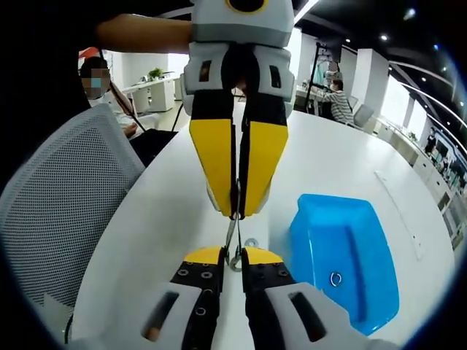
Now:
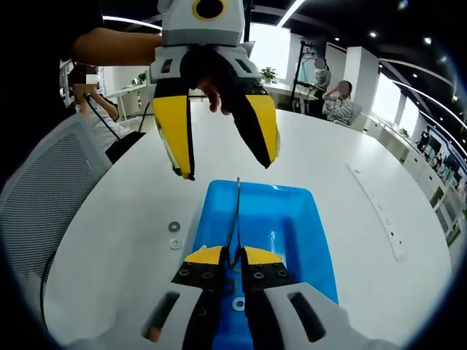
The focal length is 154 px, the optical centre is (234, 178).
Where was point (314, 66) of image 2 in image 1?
[328, 68]
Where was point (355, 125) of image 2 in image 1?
[366, 127]
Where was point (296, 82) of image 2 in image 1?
[311, 84]
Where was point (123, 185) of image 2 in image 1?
[167, 194]
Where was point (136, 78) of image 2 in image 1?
[147, 75]
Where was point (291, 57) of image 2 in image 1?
[303, 57]
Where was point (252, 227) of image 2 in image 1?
[322, 237]
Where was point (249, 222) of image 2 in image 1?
[318, 231]
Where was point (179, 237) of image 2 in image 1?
hidden
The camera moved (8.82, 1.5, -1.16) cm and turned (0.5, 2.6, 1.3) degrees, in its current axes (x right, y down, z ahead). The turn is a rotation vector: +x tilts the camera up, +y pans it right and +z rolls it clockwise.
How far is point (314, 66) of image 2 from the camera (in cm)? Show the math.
In image 1: (328, 68)
Lens distortion: too large to triangulate
Estimated depth ≈ 130.6 cm
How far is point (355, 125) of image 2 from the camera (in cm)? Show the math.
In image 1: (366, 127)
Lens distortion: too large to triangulate
Estimated depth ≈ 251.0 cm
